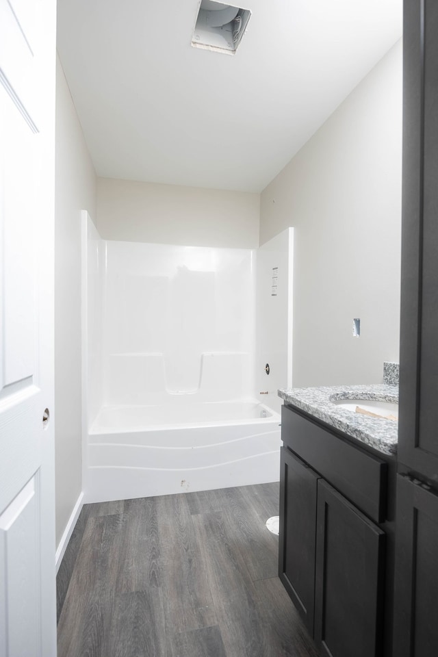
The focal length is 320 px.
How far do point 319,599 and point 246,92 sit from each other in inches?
94.8

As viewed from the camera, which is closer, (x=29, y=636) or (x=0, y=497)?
(x=0, y=497)

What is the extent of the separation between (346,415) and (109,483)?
1863 millimetres

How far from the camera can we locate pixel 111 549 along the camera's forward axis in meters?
1.72

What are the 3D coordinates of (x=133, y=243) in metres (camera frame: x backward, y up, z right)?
(-3.15, 0.83, -0.83)

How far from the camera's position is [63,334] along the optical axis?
1.80 metres

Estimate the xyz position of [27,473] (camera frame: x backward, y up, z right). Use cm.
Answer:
(-81, -36, -48)

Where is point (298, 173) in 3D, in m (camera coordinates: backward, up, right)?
(-2.52, 1.20, 0.61)

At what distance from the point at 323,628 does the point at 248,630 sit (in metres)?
0.37

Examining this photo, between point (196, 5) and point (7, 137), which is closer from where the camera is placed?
point (7, 137)

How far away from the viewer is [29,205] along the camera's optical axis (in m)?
0.82

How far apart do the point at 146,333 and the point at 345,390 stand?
220 centimetres

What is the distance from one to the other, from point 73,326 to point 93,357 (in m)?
0.66

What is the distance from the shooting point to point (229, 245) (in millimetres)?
3373

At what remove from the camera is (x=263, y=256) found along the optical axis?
325 centimetres

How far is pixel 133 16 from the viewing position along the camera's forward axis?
1.41 meters

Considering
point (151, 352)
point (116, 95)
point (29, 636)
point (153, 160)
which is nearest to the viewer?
point (29, 636)

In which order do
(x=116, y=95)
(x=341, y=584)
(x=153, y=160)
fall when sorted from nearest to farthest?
(x=341, y=584)
(x=116, y=95)
(x=153, y=160)

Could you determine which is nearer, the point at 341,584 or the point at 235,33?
the point at 341,584

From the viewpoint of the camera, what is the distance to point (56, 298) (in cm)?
164

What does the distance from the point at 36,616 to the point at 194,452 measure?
5.02ft

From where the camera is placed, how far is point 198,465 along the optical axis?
2.35 metres

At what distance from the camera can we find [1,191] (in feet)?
2.21
